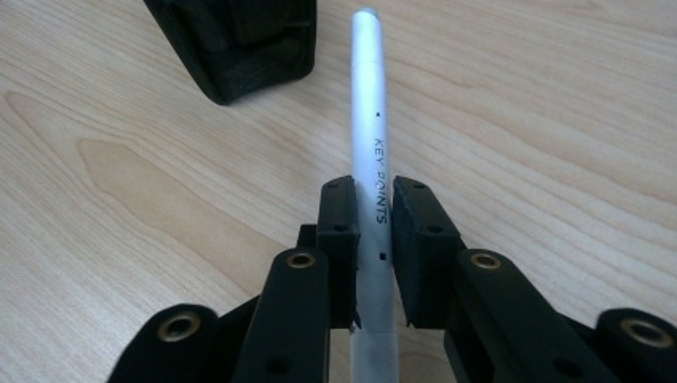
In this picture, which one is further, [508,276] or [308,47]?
[308,47]

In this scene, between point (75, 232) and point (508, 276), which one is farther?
point (75, 232)

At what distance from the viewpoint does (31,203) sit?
15.3cm

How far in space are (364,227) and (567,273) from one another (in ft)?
0.292

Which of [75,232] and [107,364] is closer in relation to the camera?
[107,364]

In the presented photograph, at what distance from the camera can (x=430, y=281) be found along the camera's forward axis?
7.7 cm

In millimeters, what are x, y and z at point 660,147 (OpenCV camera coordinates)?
(145, -20, 155)

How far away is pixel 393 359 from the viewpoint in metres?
0.088

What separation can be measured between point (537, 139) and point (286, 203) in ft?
0.387

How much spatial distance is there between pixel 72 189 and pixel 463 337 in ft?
0.561

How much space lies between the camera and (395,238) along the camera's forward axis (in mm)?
95

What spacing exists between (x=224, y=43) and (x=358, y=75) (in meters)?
0.058

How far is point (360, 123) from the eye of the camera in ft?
0.387

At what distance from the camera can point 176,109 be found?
174 millimetres

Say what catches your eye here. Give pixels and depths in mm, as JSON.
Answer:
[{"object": "white pen", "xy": [376, 152], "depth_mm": 111}]

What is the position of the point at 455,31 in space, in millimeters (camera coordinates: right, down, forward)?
(66, -90, 193)

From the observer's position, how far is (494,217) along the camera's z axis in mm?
143

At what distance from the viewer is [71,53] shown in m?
0.196
